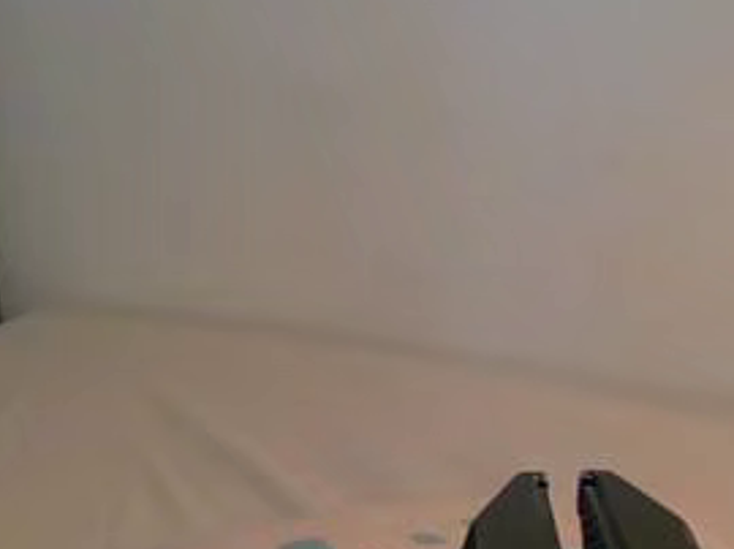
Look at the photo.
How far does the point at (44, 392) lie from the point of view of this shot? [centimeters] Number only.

91.1

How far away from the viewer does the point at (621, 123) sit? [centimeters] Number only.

88.6

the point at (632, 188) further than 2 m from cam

No

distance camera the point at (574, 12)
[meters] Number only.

0.867

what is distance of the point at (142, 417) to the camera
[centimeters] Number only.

88.4

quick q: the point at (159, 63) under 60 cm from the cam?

No

